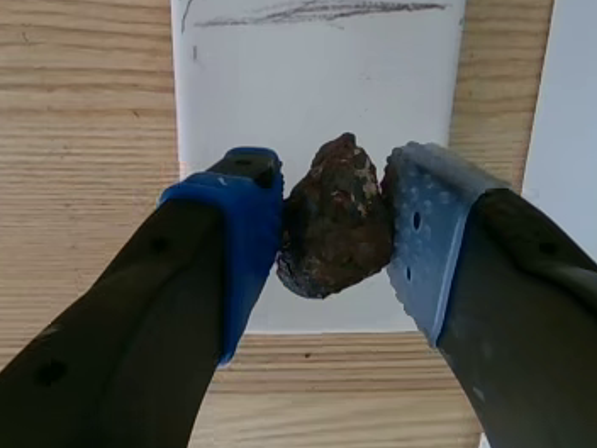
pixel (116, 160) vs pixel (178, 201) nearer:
pixel (178, 201)
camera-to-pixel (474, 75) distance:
16.0 cm
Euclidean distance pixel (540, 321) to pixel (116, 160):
11.1 cm
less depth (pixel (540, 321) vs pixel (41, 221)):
pixel (540, 321)
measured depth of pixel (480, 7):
15.3 cm
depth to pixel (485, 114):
16.5 cm
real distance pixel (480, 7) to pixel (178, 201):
8.8 cm
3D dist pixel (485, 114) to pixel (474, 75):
1.1 cm
